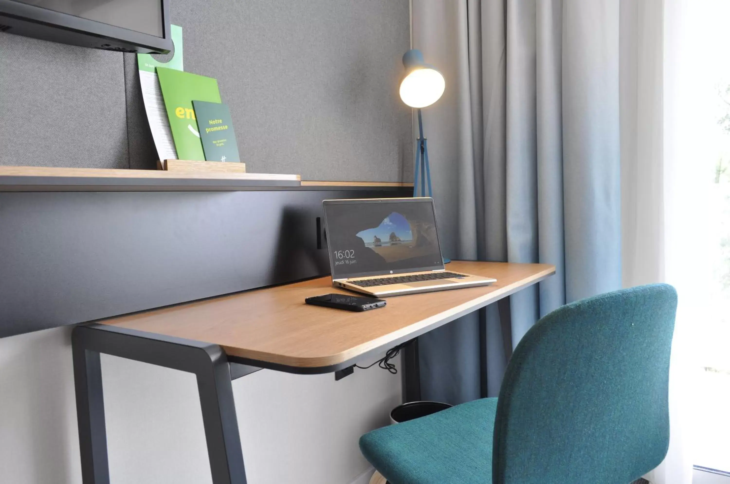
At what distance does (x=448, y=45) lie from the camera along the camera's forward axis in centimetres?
193

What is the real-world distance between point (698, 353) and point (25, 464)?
1636 millimetres

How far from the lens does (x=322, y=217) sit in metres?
1.55

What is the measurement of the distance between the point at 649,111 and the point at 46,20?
1.49 metres

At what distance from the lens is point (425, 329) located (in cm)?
94

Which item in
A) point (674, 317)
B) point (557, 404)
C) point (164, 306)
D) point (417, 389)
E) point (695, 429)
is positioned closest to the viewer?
point (557, 404)

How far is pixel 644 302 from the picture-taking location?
0.77 m

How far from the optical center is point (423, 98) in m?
1.68

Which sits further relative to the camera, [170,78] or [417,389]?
[417,389]

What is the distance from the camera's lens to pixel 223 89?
130 cm

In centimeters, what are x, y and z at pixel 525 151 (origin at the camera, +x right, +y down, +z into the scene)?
(53, -30, 173)

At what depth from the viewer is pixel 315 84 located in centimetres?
159

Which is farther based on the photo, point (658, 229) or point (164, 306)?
point (658, 229)

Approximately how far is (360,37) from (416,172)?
1.63ft

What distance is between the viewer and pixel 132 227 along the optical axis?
1.07 metres

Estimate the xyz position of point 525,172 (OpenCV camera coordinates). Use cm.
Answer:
(53, -23, 173)

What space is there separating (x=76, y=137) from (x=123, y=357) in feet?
1.44

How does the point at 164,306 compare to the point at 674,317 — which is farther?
the point at 164,306

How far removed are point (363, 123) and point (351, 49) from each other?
24cm

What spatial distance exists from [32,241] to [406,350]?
136cm

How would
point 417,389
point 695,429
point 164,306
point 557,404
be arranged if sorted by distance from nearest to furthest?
1. point 557,404
2. point 164,306
3. point 695,429
4. point 417,389

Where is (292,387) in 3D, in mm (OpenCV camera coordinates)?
(-207, 417, 1510)

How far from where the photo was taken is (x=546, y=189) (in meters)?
1.67
